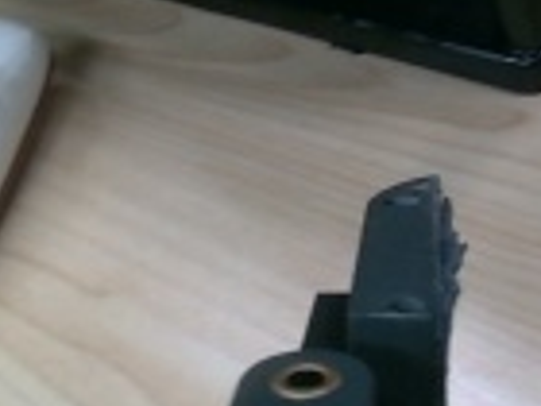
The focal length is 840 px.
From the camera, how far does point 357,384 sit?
71mm

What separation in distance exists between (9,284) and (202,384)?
0.257ft

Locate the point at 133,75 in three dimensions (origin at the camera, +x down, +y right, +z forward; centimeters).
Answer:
(-4.3, -4.4, 30.0)

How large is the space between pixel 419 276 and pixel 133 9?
258 millimetres

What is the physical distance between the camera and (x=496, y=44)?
8.95 inches

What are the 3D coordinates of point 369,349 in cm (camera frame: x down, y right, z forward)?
(1.3, 0.9, 7.6)

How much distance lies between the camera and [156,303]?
24.5 cm

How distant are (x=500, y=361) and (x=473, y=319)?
0.013 m

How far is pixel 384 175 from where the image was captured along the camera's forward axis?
0.235 m

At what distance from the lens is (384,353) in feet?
0.248

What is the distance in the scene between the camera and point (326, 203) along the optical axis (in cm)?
23.9

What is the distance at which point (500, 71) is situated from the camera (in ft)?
0.750

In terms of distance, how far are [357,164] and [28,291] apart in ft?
0.343

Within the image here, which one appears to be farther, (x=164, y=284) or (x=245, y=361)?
(x=164, y=284)

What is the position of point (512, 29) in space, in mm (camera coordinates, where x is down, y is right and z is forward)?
(-47, 64, 217)

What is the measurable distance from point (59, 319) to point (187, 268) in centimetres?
4.0

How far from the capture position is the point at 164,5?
1.029 ft

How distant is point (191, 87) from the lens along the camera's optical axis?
285 millimetres

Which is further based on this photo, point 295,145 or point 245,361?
point 295,145

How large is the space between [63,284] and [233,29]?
100mm
